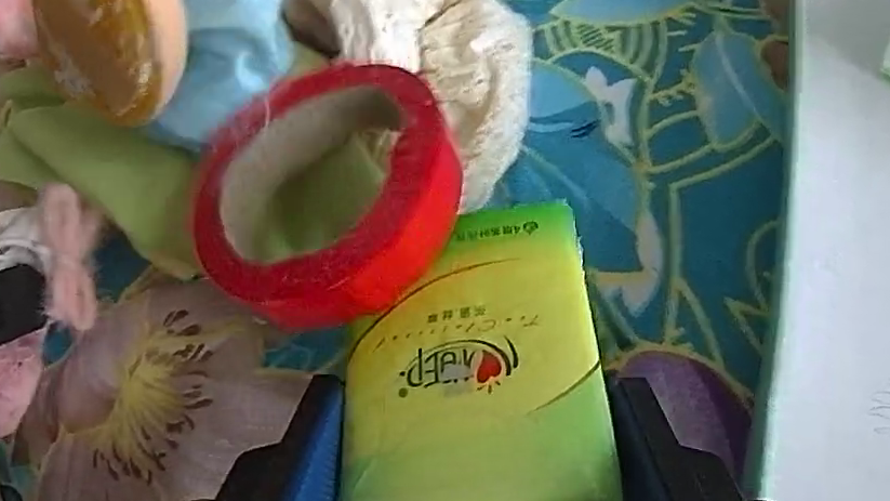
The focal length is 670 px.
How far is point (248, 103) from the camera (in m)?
0.138
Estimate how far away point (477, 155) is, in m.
0.163
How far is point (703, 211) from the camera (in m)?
0.159
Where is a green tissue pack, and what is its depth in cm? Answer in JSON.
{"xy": [480, 442], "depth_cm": 10.4}
